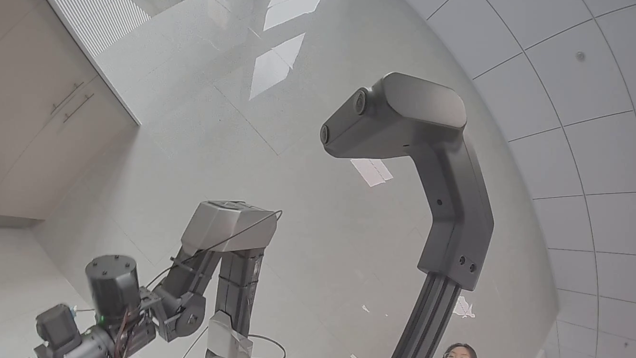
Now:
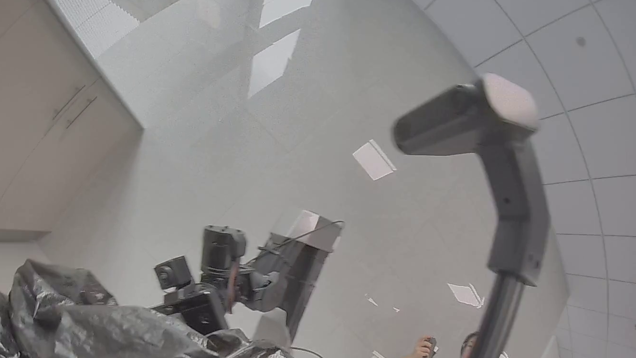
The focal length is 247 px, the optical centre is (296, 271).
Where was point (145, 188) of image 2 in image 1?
[137, 183]
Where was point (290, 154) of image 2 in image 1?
[280, 157]
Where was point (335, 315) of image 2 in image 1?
[316, 317]
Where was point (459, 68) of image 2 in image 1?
[458, 79]
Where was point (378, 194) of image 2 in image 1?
[366, 201]
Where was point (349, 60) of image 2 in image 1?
[345, 68]
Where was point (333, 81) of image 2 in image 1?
[327, 87]
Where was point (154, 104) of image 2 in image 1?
[151, 102]
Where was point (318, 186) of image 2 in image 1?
[305, 190]
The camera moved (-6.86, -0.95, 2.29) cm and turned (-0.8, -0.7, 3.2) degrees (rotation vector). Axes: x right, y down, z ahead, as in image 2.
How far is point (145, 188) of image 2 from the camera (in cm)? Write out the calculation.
Match in image 1: (137, 183)
Lens distortion: too large to triangulate
Depth ≈ 98.4 cm
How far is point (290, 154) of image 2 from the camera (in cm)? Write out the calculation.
Match in image 1: (280, 157)
Lens distortion: too large to triangulate
Depth ≈ 112.8 cm
